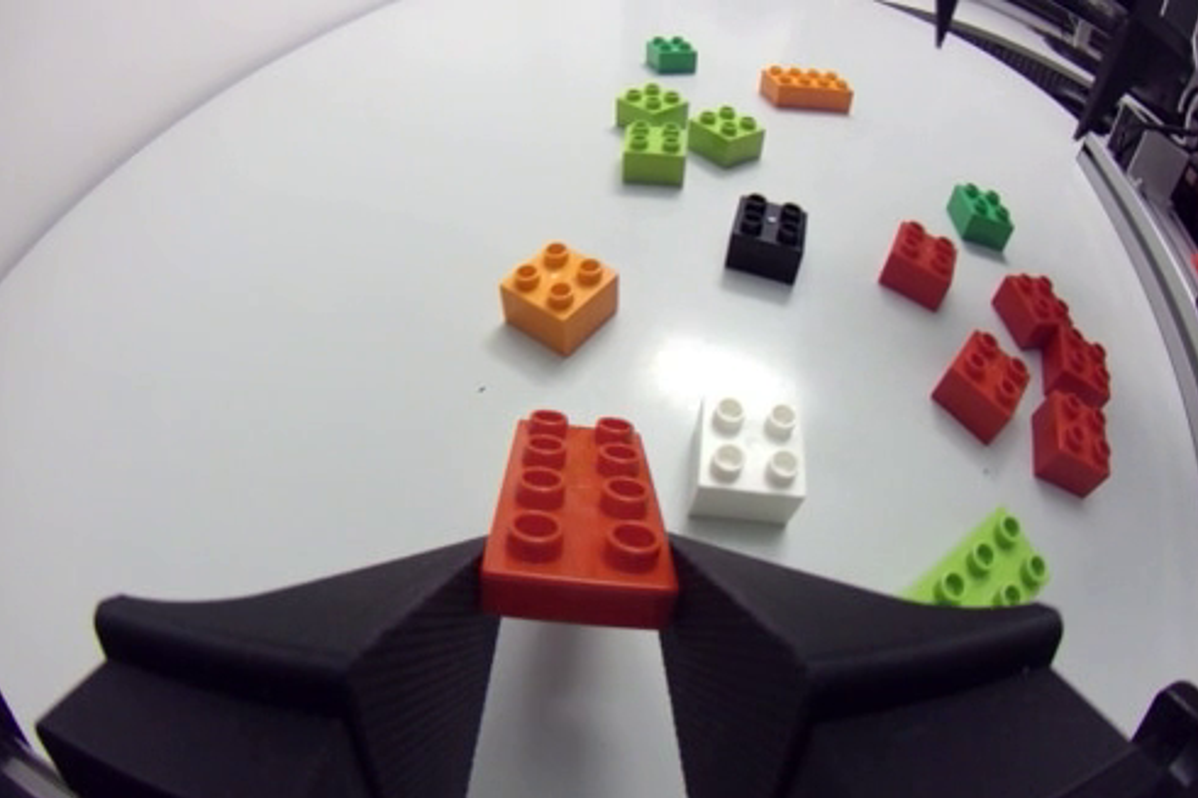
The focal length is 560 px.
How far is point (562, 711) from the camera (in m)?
0.128
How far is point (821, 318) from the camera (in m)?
0.207
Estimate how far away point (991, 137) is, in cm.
33.8
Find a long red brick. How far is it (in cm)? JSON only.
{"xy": [581, 508], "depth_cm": 10.6}
